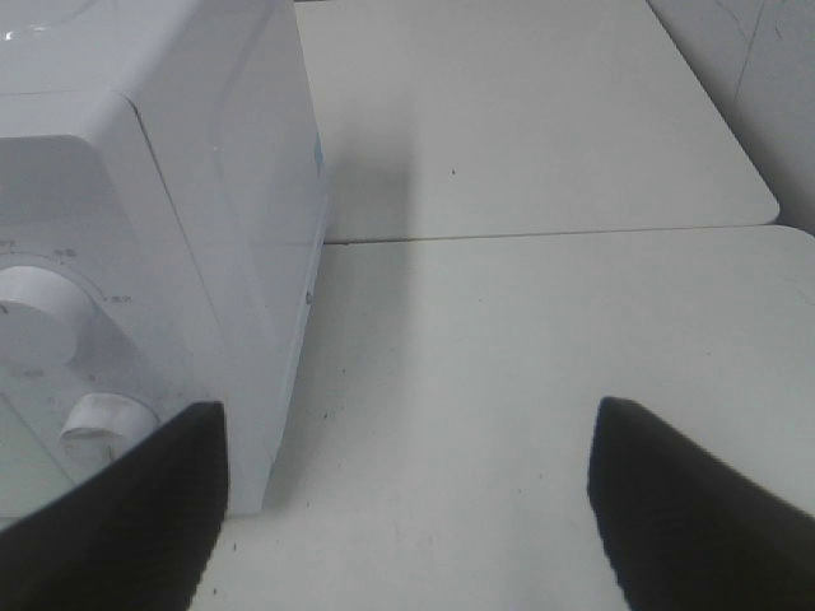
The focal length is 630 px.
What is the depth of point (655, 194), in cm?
57.5
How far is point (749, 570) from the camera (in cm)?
7.1
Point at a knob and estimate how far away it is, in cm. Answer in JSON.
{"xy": [46, 312], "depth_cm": 22.6}
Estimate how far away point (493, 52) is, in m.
0.816
